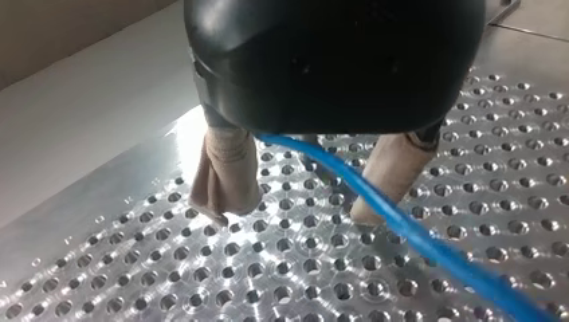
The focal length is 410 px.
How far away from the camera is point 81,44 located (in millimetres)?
2243

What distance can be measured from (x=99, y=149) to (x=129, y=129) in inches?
5.26

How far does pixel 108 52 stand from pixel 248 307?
227.5 centimetres

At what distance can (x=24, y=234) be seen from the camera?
0.826 ft

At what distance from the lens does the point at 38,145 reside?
1.64 meters

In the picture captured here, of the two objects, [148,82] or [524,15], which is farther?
[148,82]

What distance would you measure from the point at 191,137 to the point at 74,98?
1.83m

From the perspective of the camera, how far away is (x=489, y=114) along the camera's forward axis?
0.843 feet

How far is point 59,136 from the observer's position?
166.1 centimetres

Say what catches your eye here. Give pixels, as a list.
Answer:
- cable [412, 232]

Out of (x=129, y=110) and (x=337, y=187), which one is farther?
(x=129, y=110)

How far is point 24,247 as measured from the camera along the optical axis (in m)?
0.24

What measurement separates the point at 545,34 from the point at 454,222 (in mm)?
201

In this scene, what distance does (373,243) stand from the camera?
20.3cm

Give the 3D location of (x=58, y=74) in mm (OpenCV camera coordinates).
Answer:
(-1171, -504, 2076)

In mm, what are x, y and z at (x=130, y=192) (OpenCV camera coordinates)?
(-102, 12, 262)

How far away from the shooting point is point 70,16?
2148 millimetres

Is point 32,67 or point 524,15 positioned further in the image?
point 32,67
